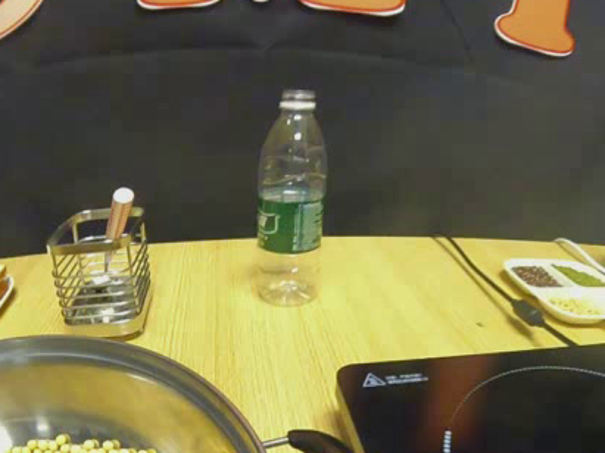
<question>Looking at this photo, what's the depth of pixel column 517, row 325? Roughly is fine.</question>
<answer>Its depth is about 41 cm.</answer>
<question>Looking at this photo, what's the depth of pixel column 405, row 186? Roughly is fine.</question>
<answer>Its depth is about 72 cm.</answer>
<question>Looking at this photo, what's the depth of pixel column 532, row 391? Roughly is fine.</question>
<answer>Its depth is about 23 cm.</answer>
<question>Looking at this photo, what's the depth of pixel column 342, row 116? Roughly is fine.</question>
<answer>Its depth is about 68 cm.</answer>
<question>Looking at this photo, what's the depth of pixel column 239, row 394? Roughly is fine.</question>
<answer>Its depth is about 32 cm.</answer>
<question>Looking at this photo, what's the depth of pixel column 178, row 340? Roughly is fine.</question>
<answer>Its depth is about 40 cm.</answer>
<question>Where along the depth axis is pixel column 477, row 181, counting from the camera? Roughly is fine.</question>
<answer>72 cm from the camera.</answer>
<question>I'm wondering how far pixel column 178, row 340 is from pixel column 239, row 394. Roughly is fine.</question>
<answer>The distance is about 10 cm.</answer>
